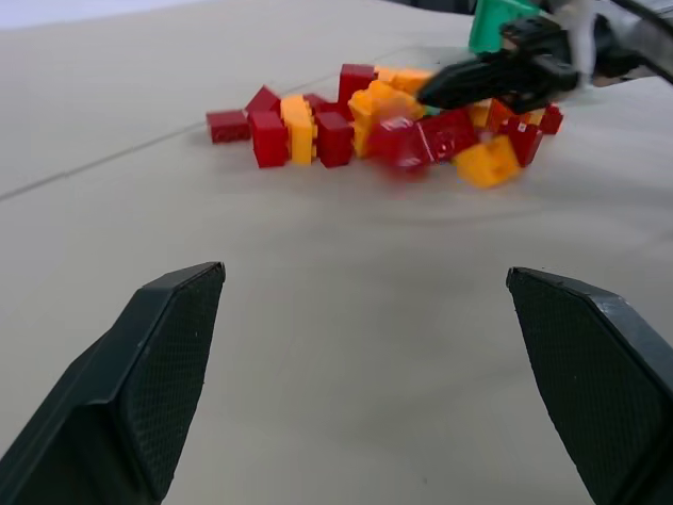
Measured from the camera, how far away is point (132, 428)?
5.9cm

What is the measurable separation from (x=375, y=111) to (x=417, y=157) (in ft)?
0.145

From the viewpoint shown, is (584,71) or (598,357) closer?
(598,357)

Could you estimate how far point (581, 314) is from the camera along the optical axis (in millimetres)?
73

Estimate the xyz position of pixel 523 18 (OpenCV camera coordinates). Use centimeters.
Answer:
(13.2, -16.5, 29.1)

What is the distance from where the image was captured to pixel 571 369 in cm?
7.6

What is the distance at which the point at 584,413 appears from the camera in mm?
72

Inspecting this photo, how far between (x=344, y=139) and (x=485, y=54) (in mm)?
112

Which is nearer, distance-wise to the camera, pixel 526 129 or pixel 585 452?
pixel 585 452

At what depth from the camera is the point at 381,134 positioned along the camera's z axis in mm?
289

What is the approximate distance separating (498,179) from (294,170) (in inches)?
5.87

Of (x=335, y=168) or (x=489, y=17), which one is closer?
(x=335, y=168)

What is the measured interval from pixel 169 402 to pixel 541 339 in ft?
0.241

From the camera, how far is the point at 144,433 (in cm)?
6.2

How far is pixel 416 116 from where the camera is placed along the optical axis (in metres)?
0.295

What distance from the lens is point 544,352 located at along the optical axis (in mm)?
86

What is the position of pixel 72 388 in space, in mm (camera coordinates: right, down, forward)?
(-36, 19, 57)

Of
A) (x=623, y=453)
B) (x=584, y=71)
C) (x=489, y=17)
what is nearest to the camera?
(x=623, y=453)

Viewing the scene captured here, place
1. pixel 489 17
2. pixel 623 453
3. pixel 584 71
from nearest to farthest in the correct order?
pixel 623 453
pixel 584 71
pixel 489 17

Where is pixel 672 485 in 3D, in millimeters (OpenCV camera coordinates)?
(46, 32, 57)

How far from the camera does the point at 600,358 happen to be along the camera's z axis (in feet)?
0.225

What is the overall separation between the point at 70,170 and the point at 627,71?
1.290 ft
